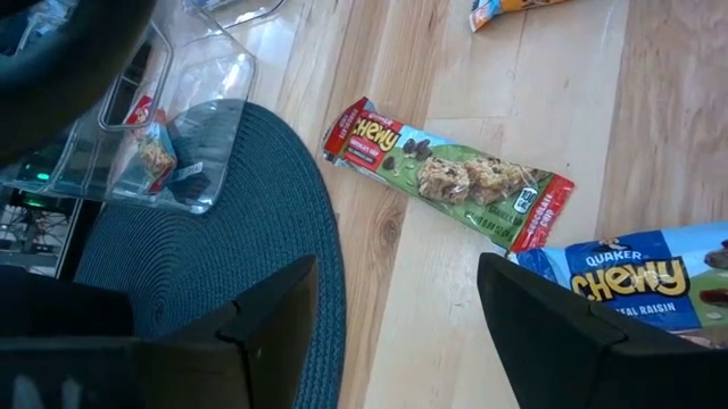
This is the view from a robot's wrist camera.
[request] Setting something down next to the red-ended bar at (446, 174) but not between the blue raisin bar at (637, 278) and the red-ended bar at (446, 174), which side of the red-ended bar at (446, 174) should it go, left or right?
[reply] left
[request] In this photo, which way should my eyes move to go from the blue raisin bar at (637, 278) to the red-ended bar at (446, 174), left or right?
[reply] left
